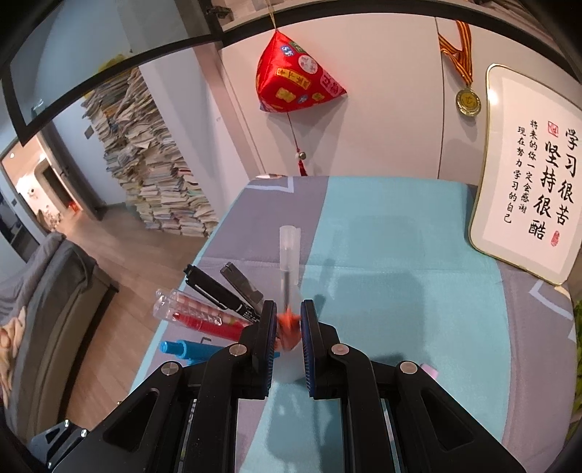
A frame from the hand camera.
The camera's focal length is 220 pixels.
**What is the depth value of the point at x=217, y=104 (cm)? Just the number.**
46.6

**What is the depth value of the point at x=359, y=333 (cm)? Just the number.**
20.0

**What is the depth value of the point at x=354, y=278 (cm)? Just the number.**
24.1

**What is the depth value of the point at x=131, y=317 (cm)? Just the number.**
96.8

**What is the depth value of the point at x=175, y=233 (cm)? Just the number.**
131.9

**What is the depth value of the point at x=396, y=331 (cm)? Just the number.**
19.0

